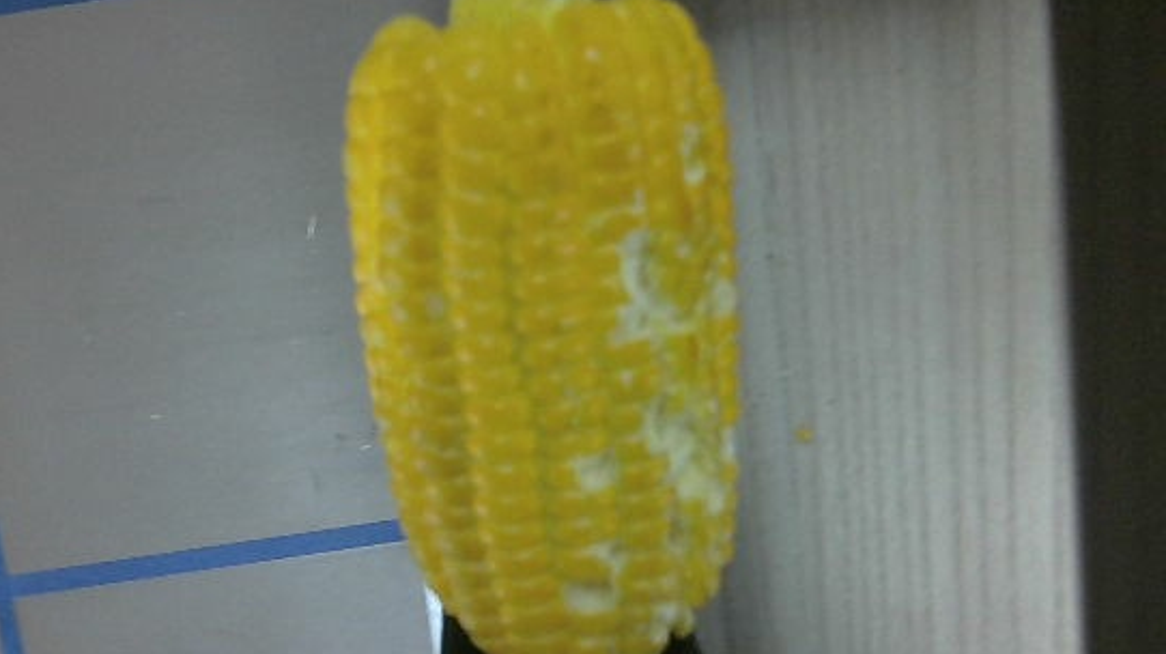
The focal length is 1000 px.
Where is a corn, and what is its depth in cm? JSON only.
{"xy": [536, 168], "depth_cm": 11.4}
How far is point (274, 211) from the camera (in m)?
0.409
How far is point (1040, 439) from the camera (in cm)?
31.6
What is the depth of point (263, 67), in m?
0.401
